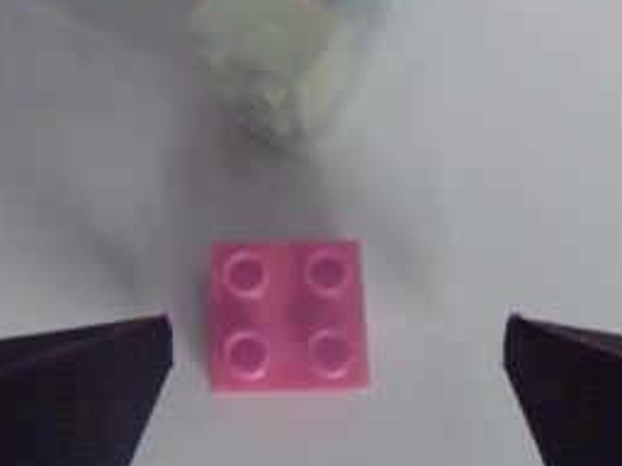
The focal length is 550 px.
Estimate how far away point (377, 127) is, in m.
0.149
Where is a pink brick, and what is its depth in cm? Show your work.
Position in the image: (290, 314)
Endpoints: (207, 316), (363, 316)
Size in the image = 363 − 207 = 156 px
Real size ≈ 3.1 cm
Depth = focal length × real size ÷ size in the image = 550 × 3.1 ÷ 156 = 10.9 cm
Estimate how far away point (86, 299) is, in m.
0.123
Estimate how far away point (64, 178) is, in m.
0.135
